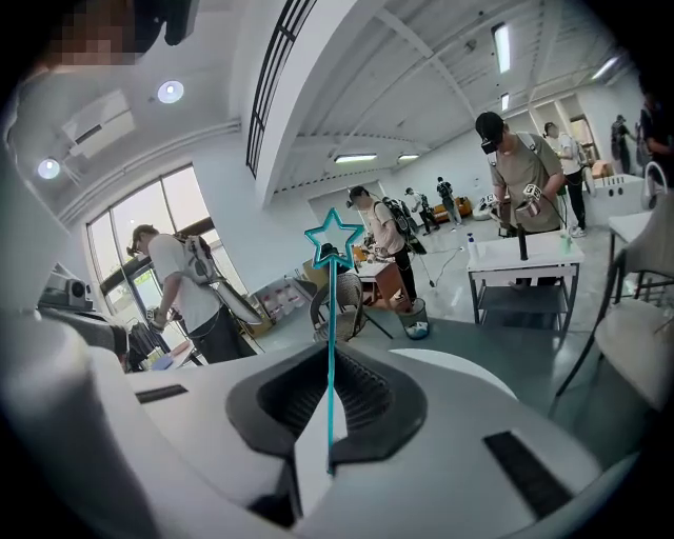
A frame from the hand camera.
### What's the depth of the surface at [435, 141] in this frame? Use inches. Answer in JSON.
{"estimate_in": 151.0}

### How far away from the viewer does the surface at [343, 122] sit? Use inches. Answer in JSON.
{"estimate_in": 82.7}

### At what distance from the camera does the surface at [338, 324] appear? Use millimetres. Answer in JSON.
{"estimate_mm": 1224}

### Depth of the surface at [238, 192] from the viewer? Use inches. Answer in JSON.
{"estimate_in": 134.0}

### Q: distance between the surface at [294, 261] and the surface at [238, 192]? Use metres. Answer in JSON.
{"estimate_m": 2.288}

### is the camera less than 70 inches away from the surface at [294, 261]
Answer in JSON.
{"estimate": false}

